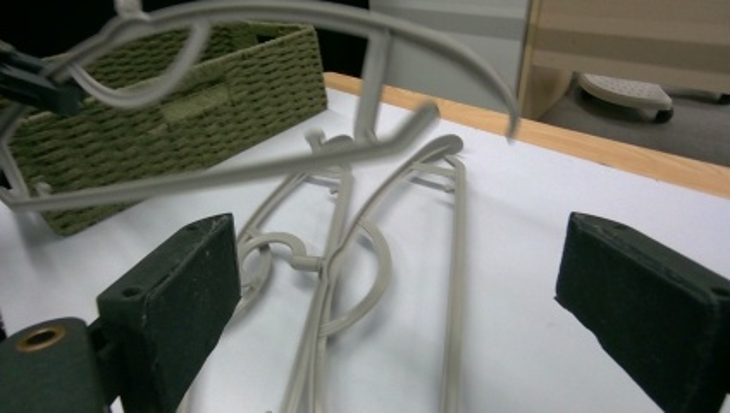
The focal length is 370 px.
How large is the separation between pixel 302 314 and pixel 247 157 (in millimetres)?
264

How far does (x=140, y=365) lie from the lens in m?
0.063

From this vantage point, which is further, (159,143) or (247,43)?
(247,43)

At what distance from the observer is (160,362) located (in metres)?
0.064

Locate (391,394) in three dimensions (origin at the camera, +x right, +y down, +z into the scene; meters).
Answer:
(0.018, 0.116, 0.230)

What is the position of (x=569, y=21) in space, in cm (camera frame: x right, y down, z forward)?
(67.9, -61.4, 122.2)

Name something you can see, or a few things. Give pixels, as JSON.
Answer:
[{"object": "lifted hanger", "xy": [284, 162]}]

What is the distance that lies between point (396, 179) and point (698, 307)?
325mm

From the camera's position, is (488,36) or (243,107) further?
(488,36)

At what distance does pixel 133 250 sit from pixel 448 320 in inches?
11.90

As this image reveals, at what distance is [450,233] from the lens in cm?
33.5

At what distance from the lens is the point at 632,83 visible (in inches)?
62.38

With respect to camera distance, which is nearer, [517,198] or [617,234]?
[617,234]

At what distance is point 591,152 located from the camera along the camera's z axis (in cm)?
44.0

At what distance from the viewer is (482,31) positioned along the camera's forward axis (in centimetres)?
138.1

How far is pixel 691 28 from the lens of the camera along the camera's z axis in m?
1.046

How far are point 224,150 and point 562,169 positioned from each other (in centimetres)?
39.4

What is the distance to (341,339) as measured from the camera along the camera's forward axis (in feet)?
0.865
